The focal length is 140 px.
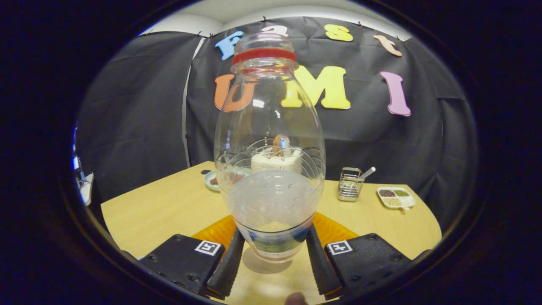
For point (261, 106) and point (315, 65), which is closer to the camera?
point (261, 106)

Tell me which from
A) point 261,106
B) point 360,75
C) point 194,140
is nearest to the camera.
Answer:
point 261,106

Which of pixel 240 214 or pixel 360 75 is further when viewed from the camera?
pixel 360 75

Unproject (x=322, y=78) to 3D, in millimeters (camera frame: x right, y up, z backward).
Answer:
(237, 460, -562)

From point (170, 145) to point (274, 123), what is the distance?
1.085 m

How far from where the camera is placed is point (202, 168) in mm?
650

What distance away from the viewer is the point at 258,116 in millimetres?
61

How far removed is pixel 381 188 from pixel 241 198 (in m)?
0.520

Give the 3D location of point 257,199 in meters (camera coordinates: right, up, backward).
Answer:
(-0.009, -0.025, -0.070)

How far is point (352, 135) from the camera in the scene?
21.98 inches

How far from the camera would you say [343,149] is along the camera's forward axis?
58.7cm

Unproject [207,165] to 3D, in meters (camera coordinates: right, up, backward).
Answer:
(-0.362, -0.048, -0.687)

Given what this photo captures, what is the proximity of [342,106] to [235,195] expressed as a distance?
65.8cm

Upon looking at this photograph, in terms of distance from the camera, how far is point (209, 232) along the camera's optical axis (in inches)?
3.37

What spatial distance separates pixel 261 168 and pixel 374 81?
785 millimetres

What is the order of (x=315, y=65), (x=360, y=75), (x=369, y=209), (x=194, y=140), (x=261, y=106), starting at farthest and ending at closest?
(x=194, y=140) → (x=315, y=65) → (x=360, y=75) → (x=369, y=209) → (x=261, y=106)

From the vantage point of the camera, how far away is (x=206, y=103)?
32.99 inches

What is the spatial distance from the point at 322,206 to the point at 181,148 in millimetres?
1046

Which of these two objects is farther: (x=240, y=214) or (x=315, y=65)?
(x=315, y=65)

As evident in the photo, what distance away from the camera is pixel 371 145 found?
21.18 inches

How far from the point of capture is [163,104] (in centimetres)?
70.7

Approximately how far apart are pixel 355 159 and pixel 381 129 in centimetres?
21.9

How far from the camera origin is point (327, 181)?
1.593 feet
